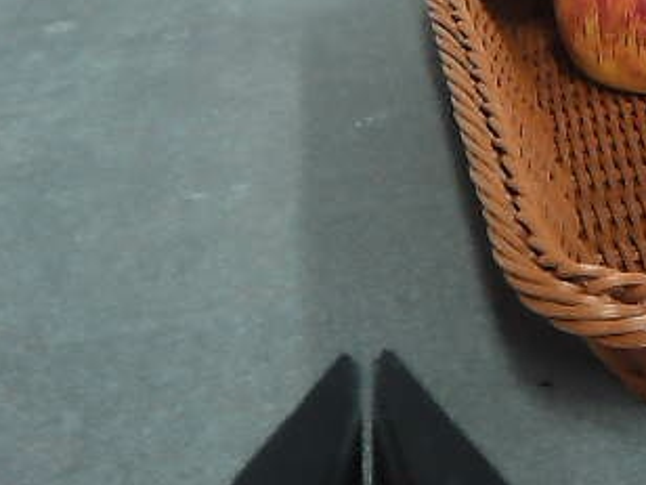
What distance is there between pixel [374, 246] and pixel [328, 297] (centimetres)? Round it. About 3cm.
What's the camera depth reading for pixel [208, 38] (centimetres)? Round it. About 49cm.
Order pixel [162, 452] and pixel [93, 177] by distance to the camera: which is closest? Pixel [162, 452].
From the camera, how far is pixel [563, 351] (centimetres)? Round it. About 28cm.
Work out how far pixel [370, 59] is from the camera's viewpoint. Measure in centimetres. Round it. About 45cm.
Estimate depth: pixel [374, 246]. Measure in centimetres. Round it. About 34cm.
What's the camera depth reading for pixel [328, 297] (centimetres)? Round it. About 32cm.
